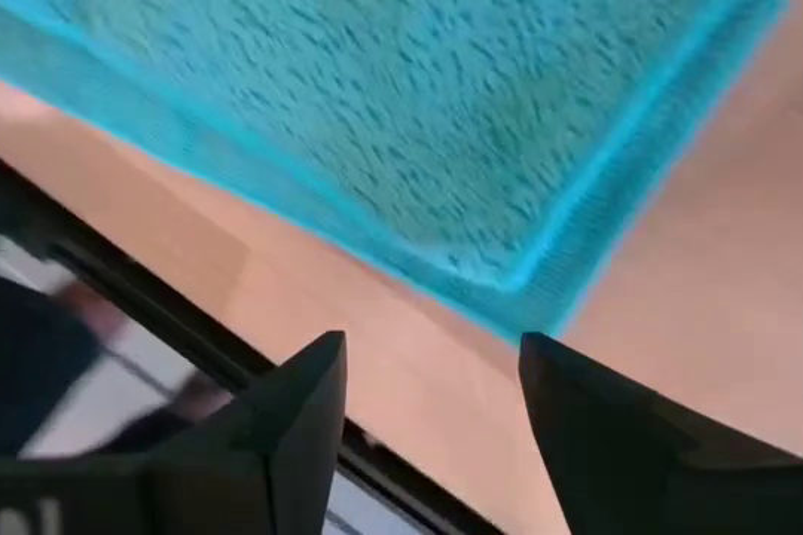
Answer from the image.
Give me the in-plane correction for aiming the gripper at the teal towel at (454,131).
right 0.2 inches / up 1.8 inches

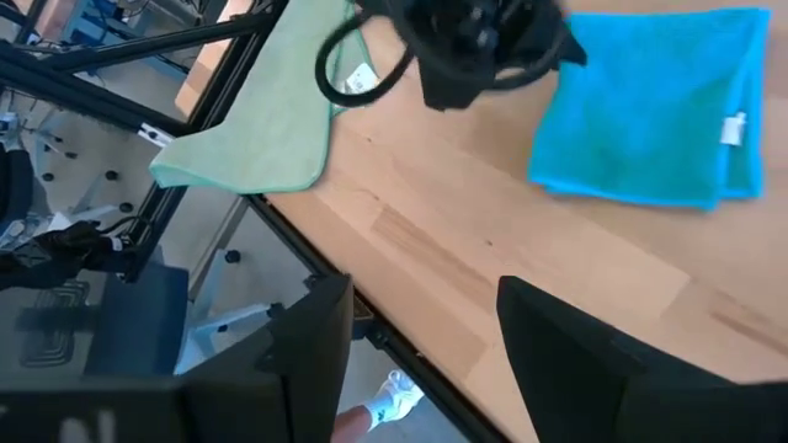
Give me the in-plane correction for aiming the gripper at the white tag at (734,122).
right 9.6 inches / up 0.8 inches

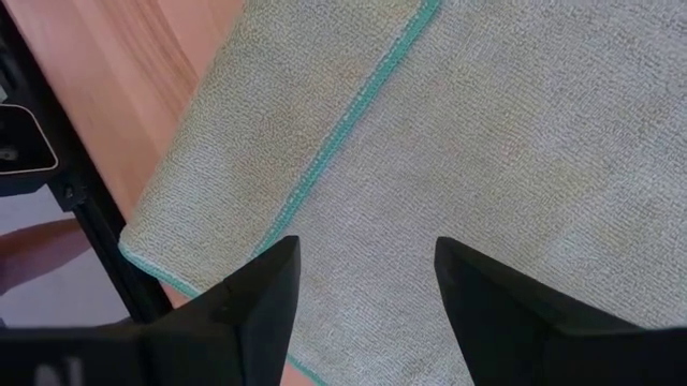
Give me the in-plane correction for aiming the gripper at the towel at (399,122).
right 0.7 inches / up 1.1 inches

